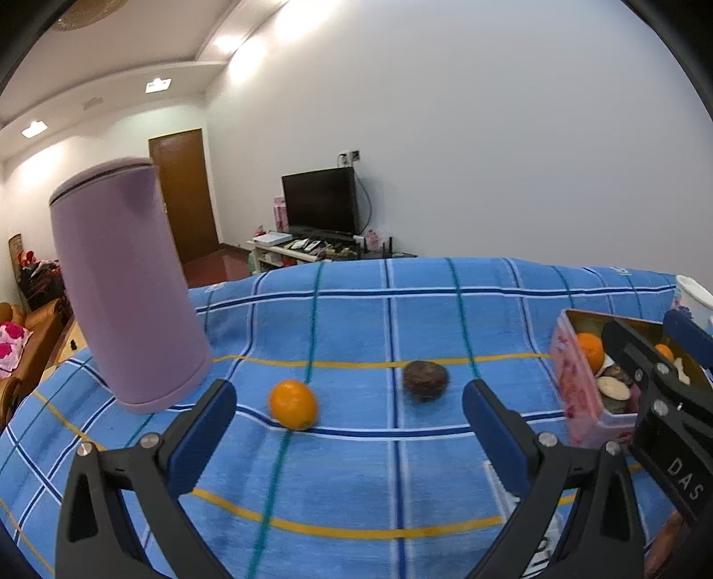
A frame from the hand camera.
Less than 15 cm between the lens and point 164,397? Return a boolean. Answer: False
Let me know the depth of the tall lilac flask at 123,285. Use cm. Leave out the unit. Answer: 16.7
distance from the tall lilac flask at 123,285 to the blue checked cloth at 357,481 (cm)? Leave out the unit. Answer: 23.1
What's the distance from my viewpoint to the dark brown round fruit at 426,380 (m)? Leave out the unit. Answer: 0.200
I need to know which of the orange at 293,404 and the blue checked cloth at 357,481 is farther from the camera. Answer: orange
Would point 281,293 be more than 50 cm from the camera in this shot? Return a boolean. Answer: False
